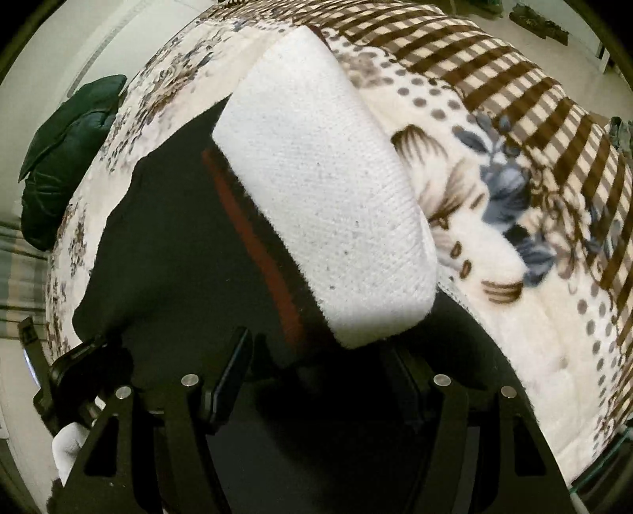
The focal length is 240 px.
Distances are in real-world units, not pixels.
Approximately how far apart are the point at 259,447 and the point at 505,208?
0.23 metres

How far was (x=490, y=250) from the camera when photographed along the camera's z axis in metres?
0.14

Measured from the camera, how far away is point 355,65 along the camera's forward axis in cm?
19.1

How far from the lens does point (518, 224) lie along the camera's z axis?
0.422 feet

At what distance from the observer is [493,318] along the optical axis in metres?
0.13

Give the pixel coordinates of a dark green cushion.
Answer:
[63,158]

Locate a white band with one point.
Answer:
(325, 198)

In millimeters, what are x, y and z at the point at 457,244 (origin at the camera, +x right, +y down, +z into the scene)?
(98, -17, 147)

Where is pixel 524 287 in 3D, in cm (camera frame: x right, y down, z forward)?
(14.6, 1.3, 12.3)

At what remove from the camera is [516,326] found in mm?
122

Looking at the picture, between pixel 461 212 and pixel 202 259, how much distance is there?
7.61 inches

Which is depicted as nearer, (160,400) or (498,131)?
(160,400)

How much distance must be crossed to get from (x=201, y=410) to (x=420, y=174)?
18.9 cm

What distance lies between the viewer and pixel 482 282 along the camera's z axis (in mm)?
137

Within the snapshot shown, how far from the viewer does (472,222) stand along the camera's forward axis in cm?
14.3

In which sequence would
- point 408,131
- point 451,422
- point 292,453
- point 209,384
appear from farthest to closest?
point 408,131 > point 292,453 > point 209,384 > point 451,422

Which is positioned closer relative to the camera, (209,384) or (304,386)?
(209,384)

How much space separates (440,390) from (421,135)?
0.595ft

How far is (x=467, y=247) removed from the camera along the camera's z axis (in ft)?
0.47
